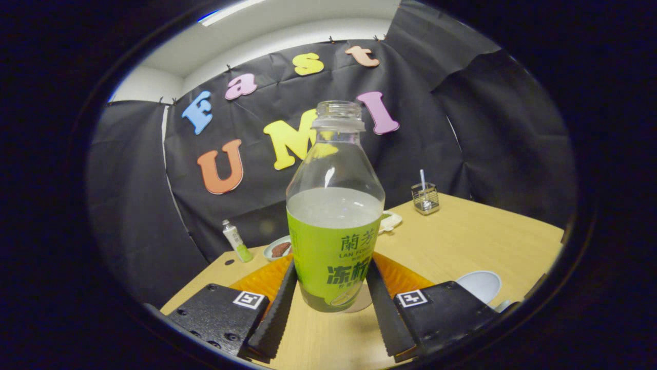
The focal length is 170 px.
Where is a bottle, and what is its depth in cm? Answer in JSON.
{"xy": [334, 194], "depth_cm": 8.6}
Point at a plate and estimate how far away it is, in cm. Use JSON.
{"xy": [284, 239], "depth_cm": 64.7}
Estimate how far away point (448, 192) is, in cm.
80.3
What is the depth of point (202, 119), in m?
0.700
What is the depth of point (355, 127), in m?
0.090
